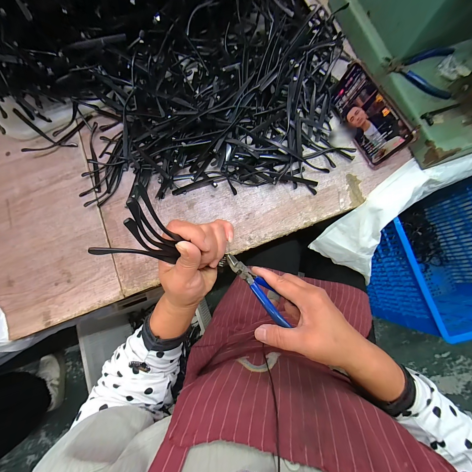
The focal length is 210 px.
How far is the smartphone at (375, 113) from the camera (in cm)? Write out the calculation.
Edge pixels: (346, 67), (406, 145)
True span parallel to the image plane ≈ 16.8 cm
Apparent span = √((406 − 346)² + (145 − 67)²) = 98 px
Distance from the camera = focal length × true span ÷ apparent span = 210 × 16.8 ÷ 98 = 36.0 cm
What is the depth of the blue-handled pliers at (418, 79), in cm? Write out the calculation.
Edge pixels: (385, 58), (451, 97)
True span parallel to the image plane ≈ 13.3 cm
Apparent span = √((451 − 385)² + (97 − 58)²) = 77 px
Distance from the camera = focal length × true span ÷ apparent span = 210 × 13.3 ÷ 77 = 36.3 cm
